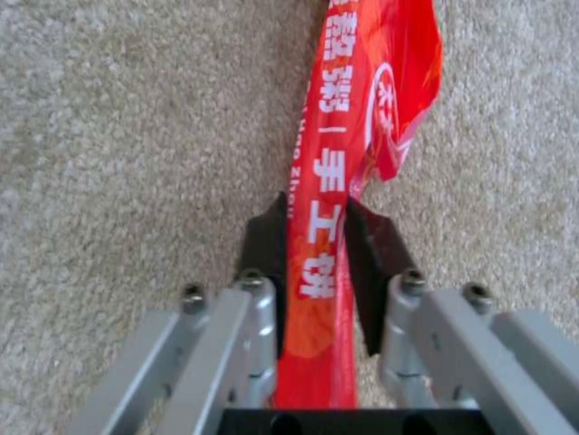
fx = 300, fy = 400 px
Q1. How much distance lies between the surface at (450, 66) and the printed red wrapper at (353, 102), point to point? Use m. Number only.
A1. 0.107

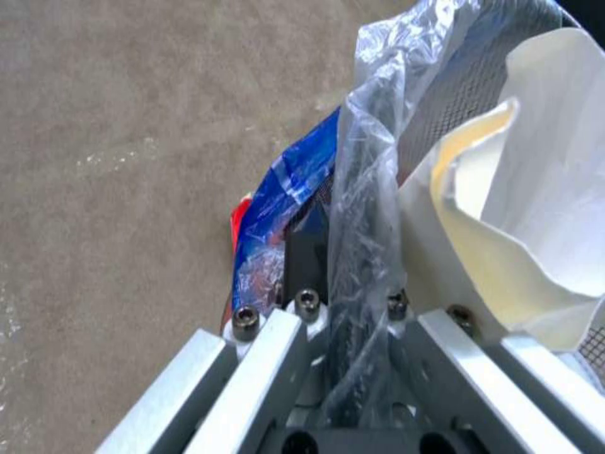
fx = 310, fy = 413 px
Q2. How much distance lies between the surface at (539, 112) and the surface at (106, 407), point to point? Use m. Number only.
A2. 0.533

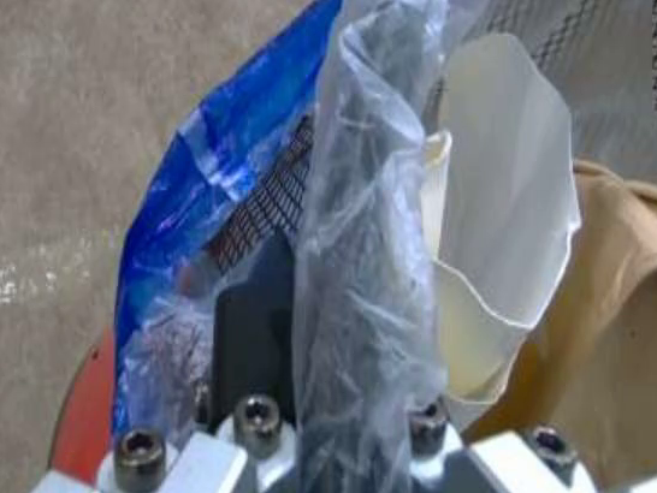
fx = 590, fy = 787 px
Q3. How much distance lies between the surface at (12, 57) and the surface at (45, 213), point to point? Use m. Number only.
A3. 0.165

